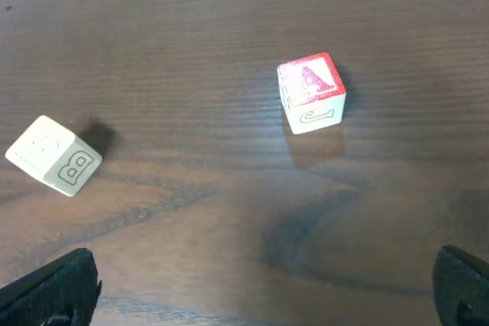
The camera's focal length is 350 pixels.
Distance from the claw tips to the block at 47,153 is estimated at 15 cm.
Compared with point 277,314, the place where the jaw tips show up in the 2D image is higher.
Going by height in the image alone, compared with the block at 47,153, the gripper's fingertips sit lower.
